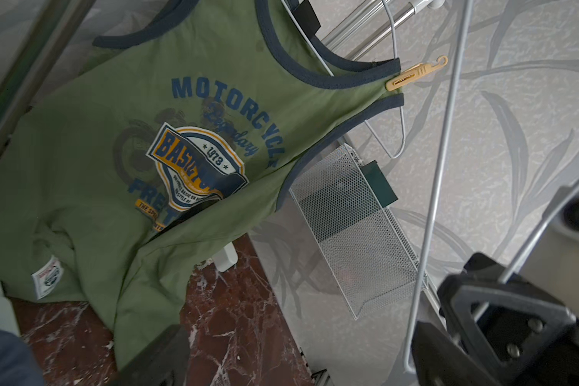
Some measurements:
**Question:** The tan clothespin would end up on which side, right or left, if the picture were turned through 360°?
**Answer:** right

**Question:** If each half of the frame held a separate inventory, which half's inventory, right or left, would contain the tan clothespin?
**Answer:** right

